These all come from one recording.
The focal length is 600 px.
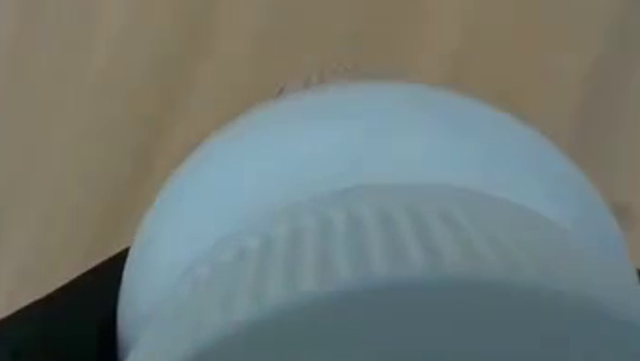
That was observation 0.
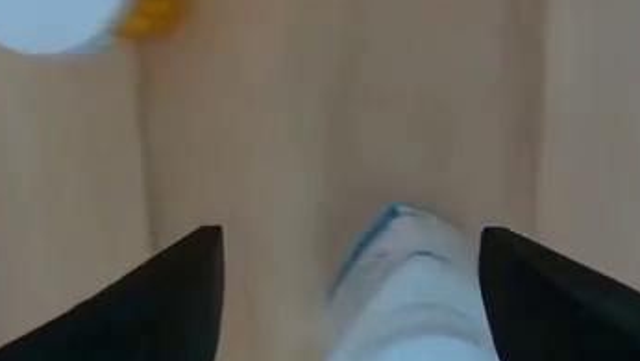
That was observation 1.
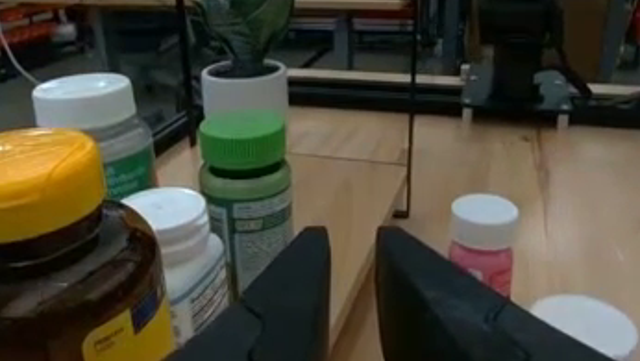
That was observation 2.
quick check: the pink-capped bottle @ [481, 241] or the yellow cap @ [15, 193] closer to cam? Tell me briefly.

That's the yellow cap.

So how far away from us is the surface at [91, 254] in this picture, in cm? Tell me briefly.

17.1 cm.

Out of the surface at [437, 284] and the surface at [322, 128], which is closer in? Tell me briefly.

It looks like the surface at [437, 284] is nearer.

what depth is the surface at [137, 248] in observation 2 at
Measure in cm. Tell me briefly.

18.1 cm.

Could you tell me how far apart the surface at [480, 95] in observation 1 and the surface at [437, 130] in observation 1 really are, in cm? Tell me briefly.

The distance is about 1.9 cm.

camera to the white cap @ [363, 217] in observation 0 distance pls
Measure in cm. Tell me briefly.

Roughly 5.8 cm.

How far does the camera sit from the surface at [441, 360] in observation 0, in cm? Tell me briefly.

About 4.7 cm from the camera.

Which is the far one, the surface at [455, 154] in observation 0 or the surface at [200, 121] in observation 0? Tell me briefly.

The surface at [200, 121] in observation 0 is the farther one.

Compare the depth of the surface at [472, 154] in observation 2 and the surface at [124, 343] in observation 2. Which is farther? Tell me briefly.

The surface at [472, 154] in observation 2 is farther.

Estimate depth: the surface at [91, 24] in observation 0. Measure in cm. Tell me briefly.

Close to 22.5 cm.

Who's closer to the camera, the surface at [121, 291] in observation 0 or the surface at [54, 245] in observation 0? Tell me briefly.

The closer one is the surface at [121, 291] in observation 0.

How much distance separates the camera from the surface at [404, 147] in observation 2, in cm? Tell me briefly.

Roughly 66.0 cm.

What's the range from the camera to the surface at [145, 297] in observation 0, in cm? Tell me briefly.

I'd estimate 7.3 cm.

